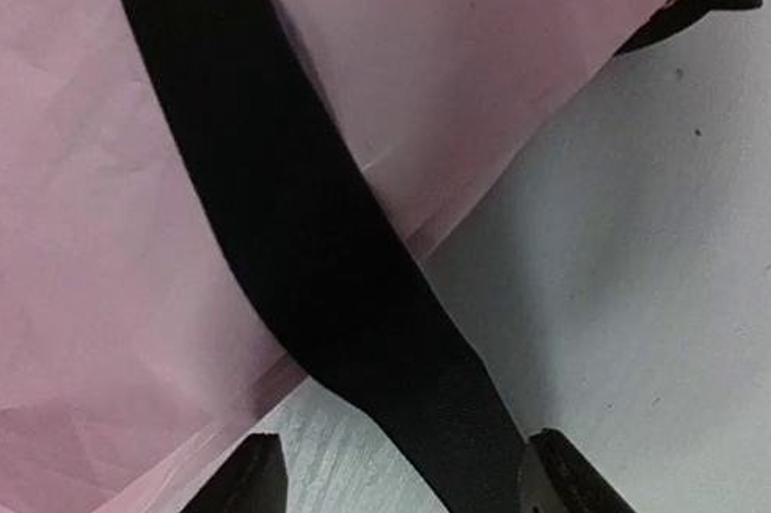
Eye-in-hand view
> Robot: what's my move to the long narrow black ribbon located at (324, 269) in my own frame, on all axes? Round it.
2 cm left; 3 cm up; 1 cm forward
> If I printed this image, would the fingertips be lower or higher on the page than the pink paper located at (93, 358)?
Lower
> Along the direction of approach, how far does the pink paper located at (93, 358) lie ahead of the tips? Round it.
Approx. 1 cm
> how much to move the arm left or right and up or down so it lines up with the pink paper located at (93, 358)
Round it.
7 cm left; 1 cm up
